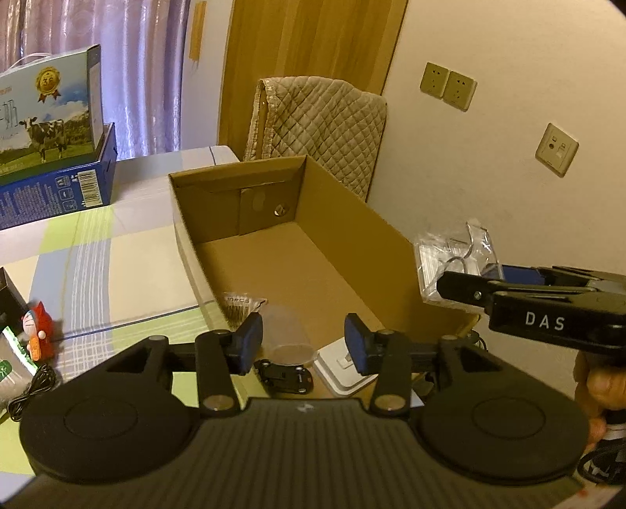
(1) The black mouse @ column 286, row 376: less than 0.1 m from camera? Yes or no?
Solution: No.
(2) The open cardboard box @ column 352, row 219: less than 0.6 m from camera? Yes or no?
Solution: Yes.
(3) Pixel column 170, row 271: less than 0.2 m from camera? Yes or no?
Solution: No.
(4) The white charger @ column 344, row 368: less than 0.21 m from camera? Yes or no?
Solution: No.
(5) Pixel column 424, row 146: less than 0.45 m from camera? Yes or no?
Solution: No.
